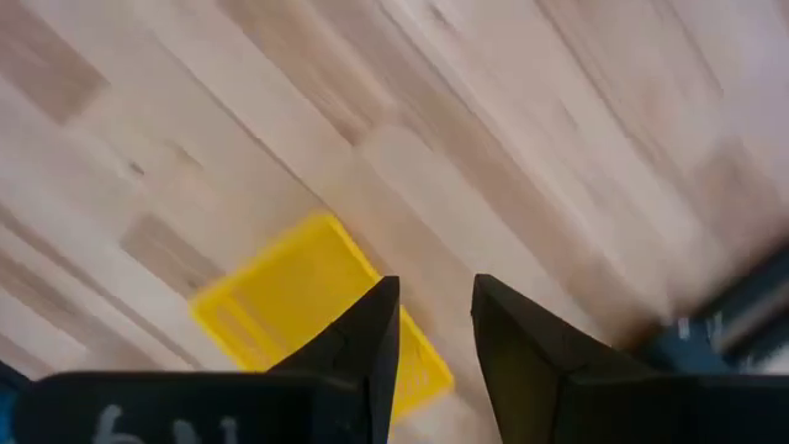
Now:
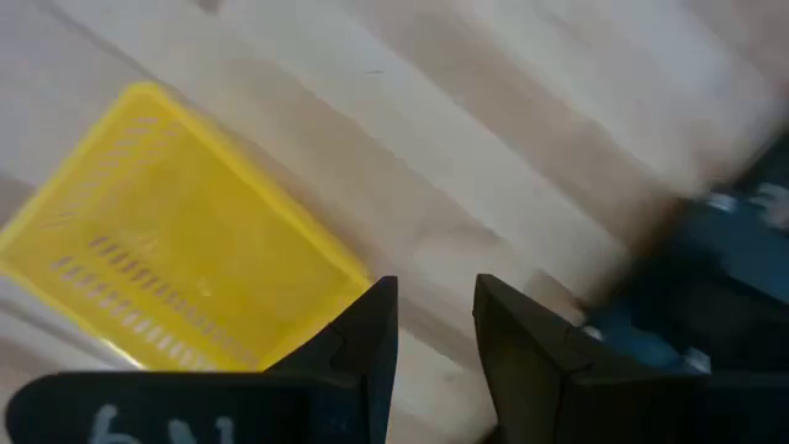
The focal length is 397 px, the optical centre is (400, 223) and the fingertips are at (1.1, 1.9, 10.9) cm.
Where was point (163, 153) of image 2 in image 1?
[307, 241]
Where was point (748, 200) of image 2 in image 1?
[701, 331]
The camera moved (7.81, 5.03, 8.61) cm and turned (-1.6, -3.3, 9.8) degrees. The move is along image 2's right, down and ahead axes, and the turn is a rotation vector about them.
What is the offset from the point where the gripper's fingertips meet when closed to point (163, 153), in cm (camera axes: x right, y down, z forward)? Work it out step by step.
Same point in image 1: (307, 241)
Lens distortion: small
With the camera's turn undone = (307, 241) rotated by (1.6, 3.3, -9.8) degrees = (334, 243)
Shift in x = 334 - 163 = 171 px
Pixels from centre = 334 - 400 = -66 px
Depth = (focal length * move right - pixels from centre * move ahead) / shift = (397 * 7.81 - (-66) * 8.61) / 171 = (3100.57 - (-568.26)) / 171 = 3668.83 / 171 = 21.5 cm
Right of the camera ~ -13.0 cm
Down from the camera ~ -3.8 cm
Offset = (right, down, depth) - fingertips = (-13.0, -3.8, 21.5) - (1.1, 1.9, 10.9) = (-14.1, -5.7, 10.6) cm
If I closed now, would that point be between the fingertips? no
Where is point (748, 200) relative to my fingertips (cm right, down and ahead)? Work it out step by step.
Same point in image 1: (701, 331)
Lens distortion: small
With the camera's turn undone = (701, 331) rotated by (1.6, 3.3, -9.8) degrees = (751, 267)
Shift in y = 267 - 200 = 67 px
Pixels from centre = 267 - 223 = 44 px
Depth = (focal length * move down - pixels from centre * move ahead) / shift = (397 * 5.03 - 44 * 8.61) / 67 = (1996.91 - 378.84) / 67 = 1618.07 / 67 = 24.2 cm
Right of the camera ~ 21.6 cm
Down from the camera ~ -1.5 cm
Offset = (right, down, depth) - fingertips = (21.6, -1.5, 24.2) - (1.1, 1.9, 10.9) = (20.5, -3.4, 13.3) cm
If I closed now, would that point be between the fingertips? no
